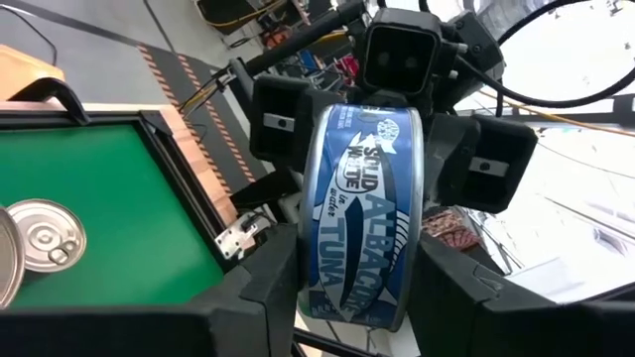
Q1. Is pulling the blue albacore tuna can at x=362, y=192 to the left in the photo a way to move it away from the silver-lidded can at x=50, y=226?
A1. no

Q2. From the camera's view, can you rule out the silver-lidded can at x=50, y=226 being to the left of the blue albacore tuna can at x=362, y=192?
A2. no

